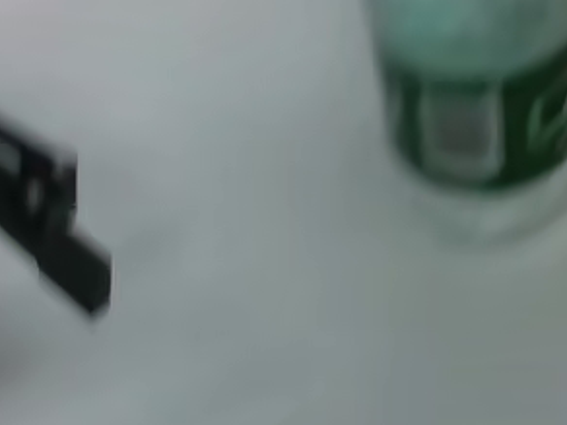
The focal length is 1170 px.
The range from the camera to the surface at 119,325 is 36 cm.
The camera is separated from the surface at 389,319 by 35 cm.
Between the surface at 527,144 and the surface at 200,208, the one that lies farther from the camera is the surface at 200,208.
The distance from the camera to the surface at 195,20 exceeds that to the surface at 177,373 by 9 cm.
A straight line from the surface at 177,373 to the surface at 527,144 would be 12 cm long.
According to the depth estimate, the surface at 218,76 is 42 cm from the camera.
